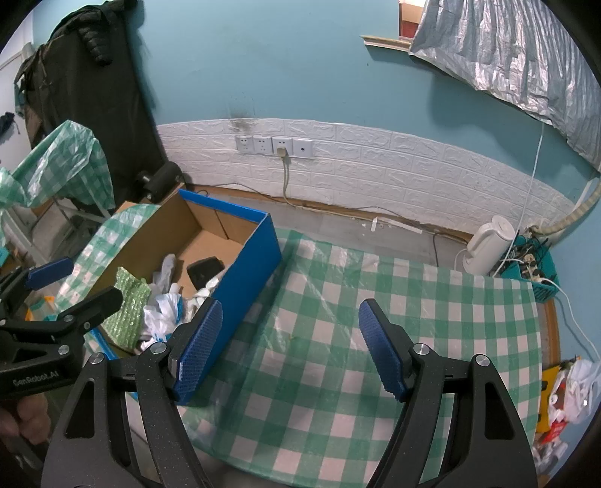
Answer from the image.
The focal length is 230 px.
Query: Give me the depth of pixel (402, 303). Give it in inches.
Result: 13.9in
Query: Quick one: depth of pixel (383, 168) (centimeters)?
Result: 78.8cm
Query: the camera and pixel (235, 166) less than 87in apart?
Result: yes
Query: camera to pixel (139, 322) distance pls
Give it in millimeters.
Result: 265mm
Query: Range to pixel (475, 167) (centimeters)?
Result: 61.2cm
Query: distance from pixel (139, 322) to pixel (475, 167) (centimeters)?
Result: 102.7cm
